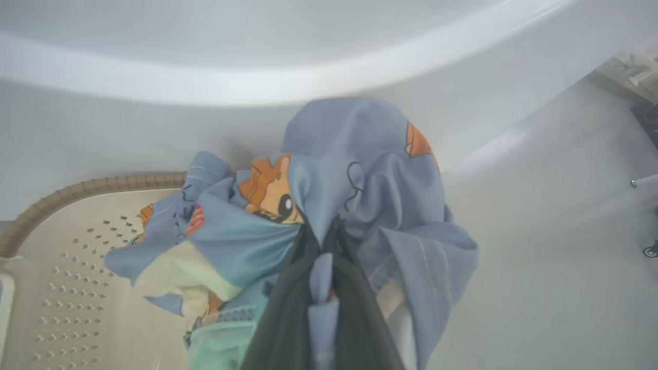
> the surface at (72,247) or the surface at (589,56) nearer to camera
The surface at (589,56)
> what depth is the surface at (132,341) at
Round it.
10 inches
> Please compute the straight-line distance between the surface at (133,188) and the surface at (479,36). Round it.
11 inches
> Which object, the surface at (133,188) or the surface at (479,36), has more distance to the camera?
The surface at (133,188)
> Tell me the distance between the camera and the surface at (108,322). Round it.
9 inches
